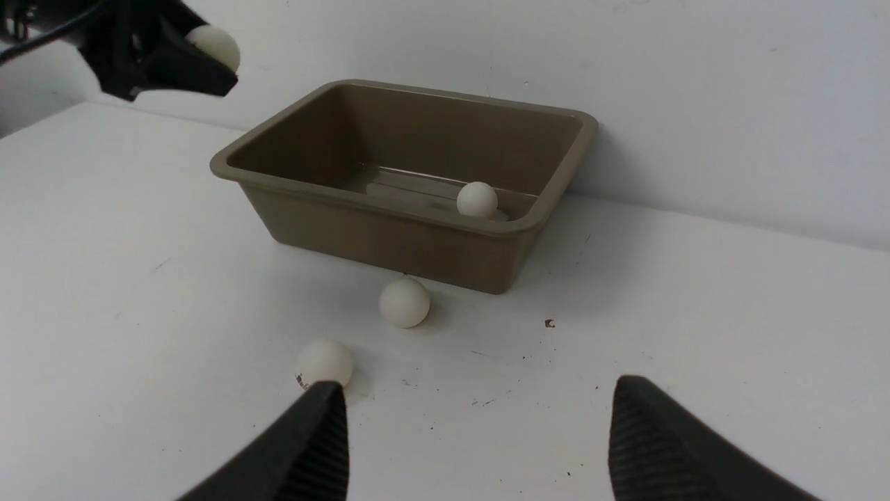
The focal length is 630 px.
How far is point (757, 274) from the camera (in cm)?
56.2
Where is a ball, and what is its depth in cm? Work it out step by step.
Position in the image: (406, 294)
Endpoints: (387, 285), (422, 320)
Size in the image = √((422 − 387)² + (320 − 285)²) = 49 px
True size ≈ 4.0 cm
Depth = focal length × true size / size in the image = 630 × 4.0 / 49 = 51.4 cm
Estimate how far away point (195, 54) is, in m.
0.424
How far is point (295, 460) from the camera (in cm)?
8.9
